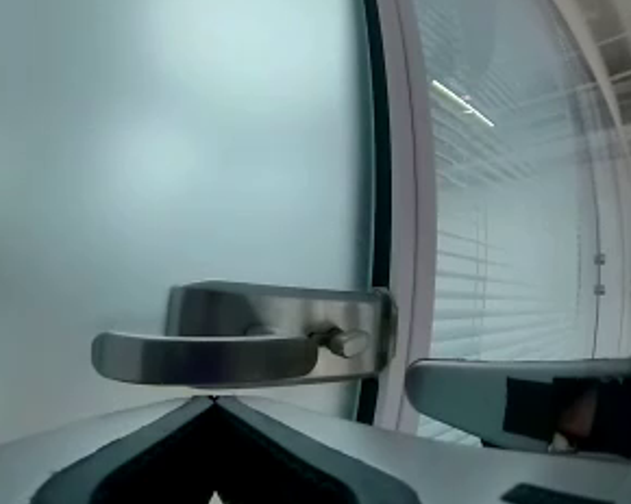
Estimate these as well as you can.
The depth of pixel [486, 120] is 20 inches.
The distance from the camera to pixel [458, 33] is 19 inches.
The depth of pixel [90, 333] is 6 inches.
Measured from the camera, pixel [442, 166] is 15 inches away.
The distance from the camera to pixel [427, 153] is 13 inches.
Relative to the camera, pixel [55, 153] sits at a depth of 6 inches.
